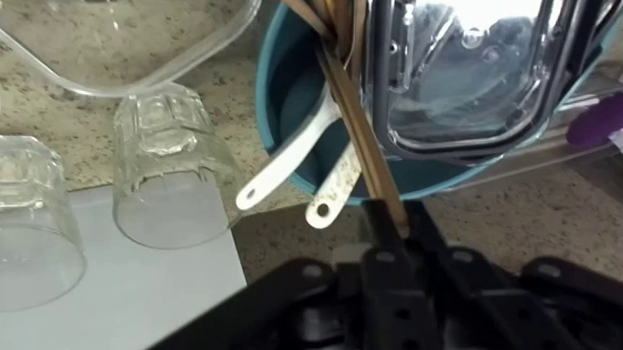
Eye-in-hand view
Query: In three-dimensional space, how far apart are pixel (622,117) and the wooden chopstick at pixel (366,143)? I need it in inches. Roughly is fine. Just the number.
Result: 18
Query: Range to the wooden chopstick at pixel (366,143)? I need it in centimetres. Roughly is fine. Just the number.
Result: 19
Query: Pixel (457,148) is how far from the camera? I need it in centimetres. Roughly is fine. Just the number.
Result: 39
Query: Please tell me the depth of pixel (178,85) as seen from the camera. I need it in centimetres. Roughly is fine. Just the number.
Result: 40
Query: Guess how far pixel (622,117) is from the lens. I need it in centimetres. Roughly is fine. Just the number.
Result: 54
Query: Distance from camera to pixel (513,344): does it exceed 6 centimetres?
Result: Yes.
